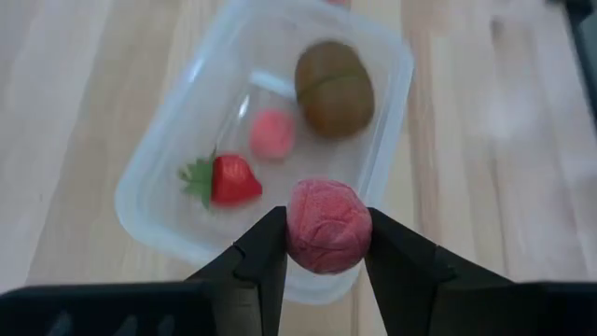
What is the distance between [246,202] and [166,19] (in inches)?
6.26

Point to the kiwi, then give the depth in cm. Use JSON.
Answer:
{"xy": [333, 88], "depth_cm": 18.6}

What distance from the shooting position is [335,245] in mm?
82

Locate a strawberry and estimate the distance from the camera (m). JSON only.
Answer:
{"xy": [229, 179], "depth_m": 0.174}

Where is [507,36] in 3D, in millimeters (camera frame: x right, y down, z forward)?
(198, -128, 286)

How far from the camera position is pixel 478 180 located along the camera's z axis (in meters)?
0.234

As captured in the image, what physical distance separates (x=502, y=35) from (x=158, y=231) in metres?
0.341

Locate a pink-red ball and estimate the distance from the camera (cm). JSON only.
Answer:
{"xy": [328, 225], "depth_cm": 8.2}

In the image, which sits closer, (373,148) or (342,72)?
(342,72)

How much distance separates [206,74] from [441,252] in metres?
0.205

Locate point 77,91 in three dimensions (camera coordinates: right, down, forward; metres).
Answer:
(-0.152, -0.054, 0.203)

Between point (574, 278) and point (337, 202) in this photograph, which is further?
point (574, 278)

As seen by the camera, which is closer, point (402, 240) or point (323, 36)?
point (402, 240)

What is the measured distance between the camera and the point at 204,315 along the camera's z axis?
36 millimetres

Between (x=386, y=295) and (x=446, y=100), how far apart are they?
8.51 inches

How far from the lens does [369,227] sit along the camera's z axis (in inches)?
3.55

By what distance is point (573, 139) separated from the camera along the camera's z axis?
0.859 feet

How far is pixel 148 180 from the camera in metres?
0.194

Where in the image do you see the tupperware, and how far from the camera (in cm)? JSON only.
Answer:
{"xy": [153, 168], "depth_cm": 19.6}

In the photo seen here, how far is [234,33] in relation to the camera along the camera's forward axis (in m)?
0.238

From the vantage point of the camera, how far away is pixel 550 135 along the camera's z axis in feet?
0.849
